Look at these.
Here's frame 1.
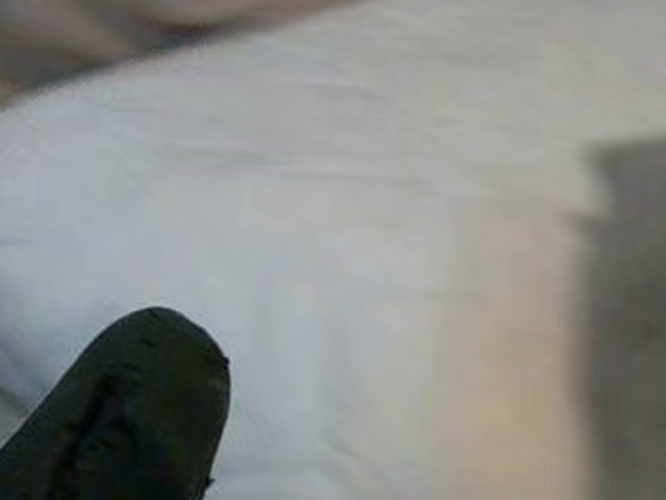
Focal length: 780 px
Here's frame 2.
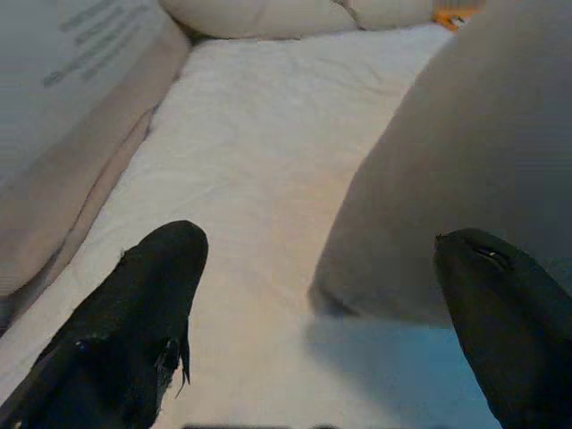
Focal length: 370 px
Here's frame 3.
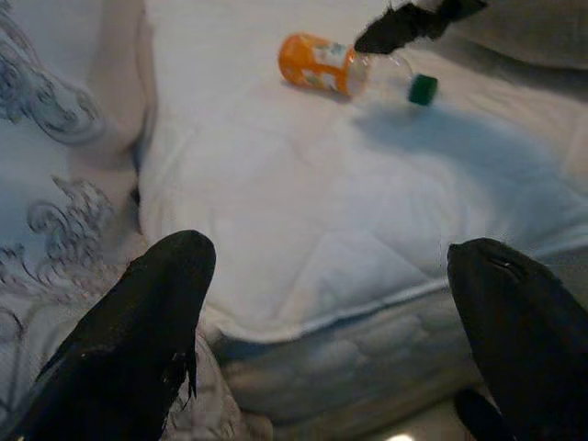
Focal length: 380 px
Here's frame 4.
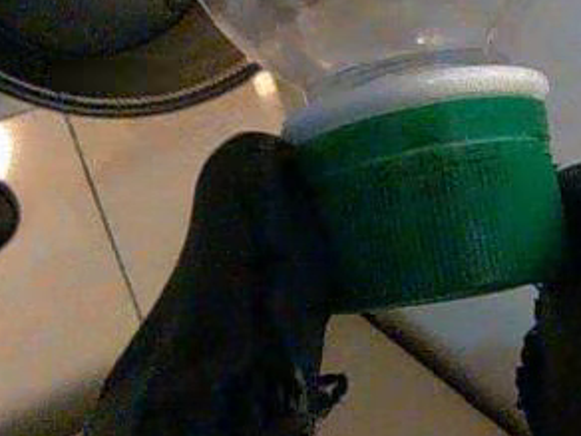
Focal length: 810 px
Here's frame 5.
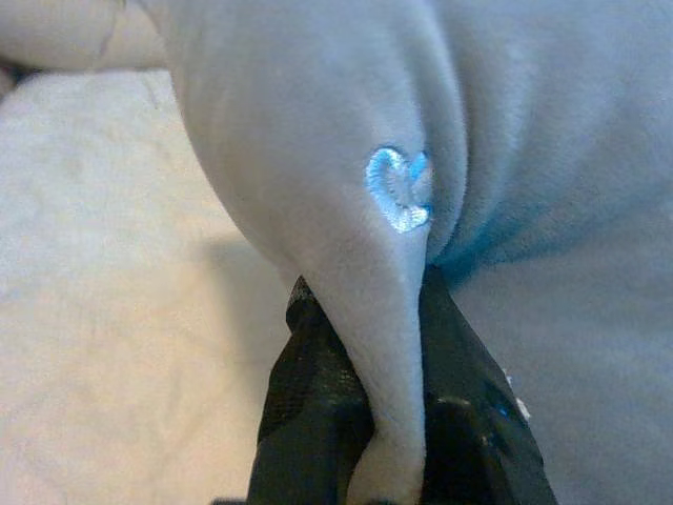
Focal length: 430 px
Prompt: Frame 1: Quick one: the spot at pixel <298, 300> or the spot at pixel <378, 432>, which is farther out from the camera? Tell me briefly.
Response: The spot at pixel <298, 300> is the farther one.

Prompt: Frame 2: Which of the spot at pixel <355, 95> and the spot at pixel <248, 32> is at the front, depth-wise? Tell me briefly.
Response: The spot at pixel <355, 95>.

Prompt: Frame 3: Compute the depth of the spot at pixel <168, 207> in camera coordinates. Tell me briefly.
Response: 0.385 m.

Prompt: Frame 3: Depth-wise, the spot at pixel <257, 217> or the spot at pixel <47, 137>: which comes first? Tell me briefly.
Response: The spot at pixel <47, 137> is nearer the lens.

